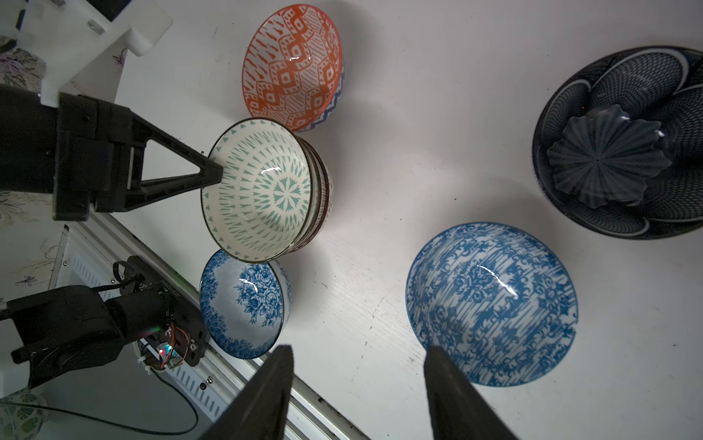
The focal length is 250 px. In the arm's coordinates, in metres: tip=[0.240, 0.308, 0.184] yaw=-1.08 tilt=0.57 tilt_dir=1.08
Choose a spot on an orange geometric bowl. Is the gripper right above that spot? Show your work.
Orange geometric bowl: pixel (294, 66)
Spot straight below the gripper: (409, 270)
Gap right in the image ≈ -0.133 m
Gap up in the image ≈ 0.215 m
Image right, in the arm's axes = (cos(yaw), sin(yaw)) = (cos(-1.08), sin(-1.08)) = (0.471, -0.882)
Image up, in the arm's axes = (-sin(yaw), cos(yaw)) = (0.882, 0.471)
Move = gap right * image right + gap up * image up = -0.133 * (0.471, -0.882) + 0.215 * (0.882, 0.471) = (0.127, 0.219) m
Target = tip + move = (0.240, 0.308) + (0.127, 0.219) = (0.367, 0.527) m
Length of the move = sqrt(0.127^2 + 0.219^2) = 0.253 m
Lined up (within 0.02 m)? 0.253 >= 0.02, so no
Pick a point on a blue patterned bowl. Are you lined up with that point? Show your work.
Blue patterned bowl: pixel (491, 304)
Spot straight below the gripper: (409, 270)
Gap right in the image ≈ 0.075 m
Gap up in the image ≈ -0.022 m
Image right, in the arm's axes = (cos(yaw), sin(yaw)) = (cos(-1.08), sin(-1.08)) = (0.471, -0.882)
Image up, in the arm's axes = (-sin(yaw), cos(yaw)) = (0.882, 0.471)
Move = gap right * image right + gap up * image up = 0.075 * (0.471, -0.882) + (-0.022) * (0.882, 0.471) = (0.016, -0.077) m
Target = tip + move = (0.240, 0.308) + (0.016, -0.077) = (0.256, 0.231) m
Length of the move = sqrt(0.016^2 + (-0.077)^2) = 0.079 m
Lined up (within 0.02 m)? 0.079 >= 0.02, so no
